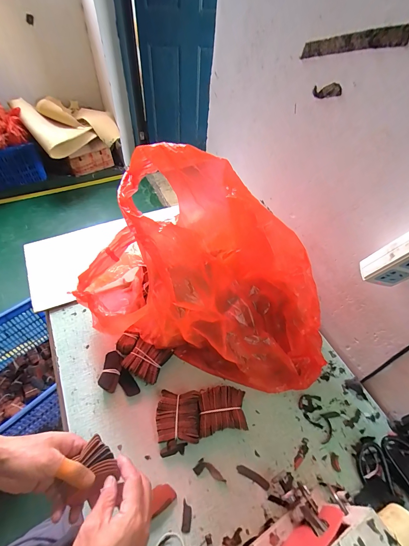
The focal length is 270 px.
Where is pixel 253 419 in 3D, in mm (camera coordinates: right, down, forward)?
(90, 270, 495)

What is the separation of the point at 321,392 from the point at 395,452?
0.144 m

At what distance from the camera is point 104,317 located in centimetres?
43.2

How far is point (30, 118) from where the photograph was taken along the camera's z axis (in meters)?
1.651

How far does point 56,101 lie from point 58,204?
62.3cm

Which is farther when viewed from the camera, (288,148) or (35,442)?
(288,148)

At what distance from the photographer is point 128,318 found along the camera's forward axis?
1.444ft

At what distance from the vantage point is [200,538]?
0.390 metres

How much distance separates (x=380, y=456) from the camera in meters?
0.460

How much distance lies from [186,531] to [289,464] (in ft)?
0.624

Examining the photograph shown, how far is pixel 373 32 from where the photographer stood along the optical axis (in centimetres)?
33.9

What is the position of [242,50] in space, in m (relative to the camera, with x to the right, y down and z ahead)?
(0.076, -0.452, 0.547)

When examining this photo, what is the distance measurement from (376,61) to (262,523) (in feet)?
2.185

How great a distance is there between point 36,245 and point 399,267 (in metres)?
0.777

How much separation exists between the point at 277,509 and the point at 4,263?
1684 mm

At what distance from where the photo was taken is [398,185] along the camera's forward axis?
0.388m

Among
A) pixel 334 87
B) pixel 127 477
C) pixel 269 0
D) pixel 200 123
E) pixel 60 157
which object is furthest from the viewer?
pixel 200 123

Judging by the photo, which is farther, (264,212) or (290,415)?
(290,415)

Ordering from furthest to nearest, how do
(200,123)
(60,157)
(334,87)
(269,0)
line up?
(200,123) > (60,157) > (269,0) > (334,87)

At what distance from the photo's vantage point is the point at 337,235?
0.513 m

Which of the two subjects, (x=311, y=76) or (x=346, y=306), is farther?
(x=346, y=306)

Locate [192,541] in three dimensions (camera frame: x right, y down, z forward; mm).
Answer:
(-17, 385, 387)

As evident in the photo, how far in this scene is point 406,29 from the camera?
311mm
